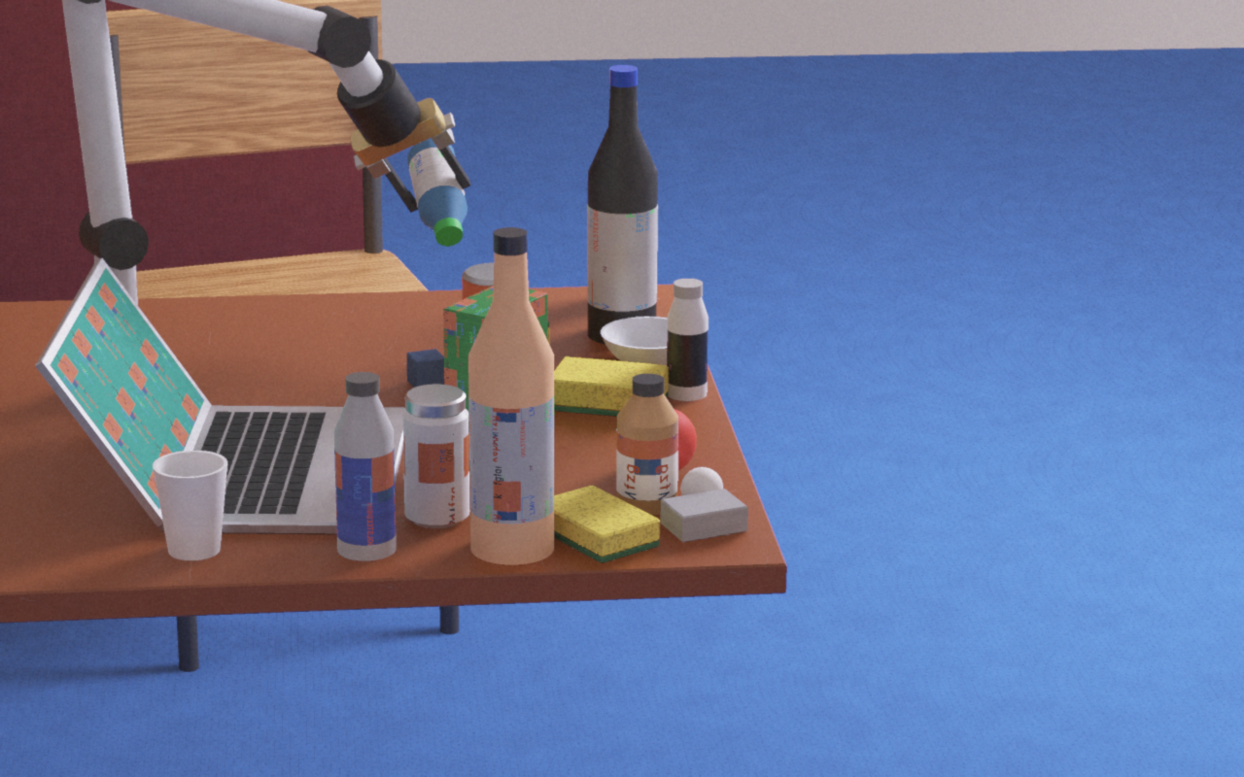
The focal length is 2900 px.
Judging from the image, how far is the cube at pixel column 425, row 367 from the sponge at pixel column 598, row 385?
A. 19cm
B. 12cm
C. 7cm
D. 31cm
=> A
Tell me if the cup at pixel column 191, row 502 is beyond 100cm from the camera.
A. No
B. Yes
=> B
which is deeper the cube at pixel column 425, row 367 or the surface at column 523, row 509
A. the cube at pixel column 425, row 367
B. the surface at column 523, row 509
=> A
Could you check if the block at pixel column 704, row 515 is closer to the camera than 200cm?
A. No
B. Yes
=> A
Quick one: depth of the surface at column 593, row 475?
A. 281cm
B. 440cm
=> A
Give the depth of the sponge at pixel column 598, row 385 relative to the camera.
A. 1334cm
B. 295cm
C. 488cm
D. 807cm
=> B
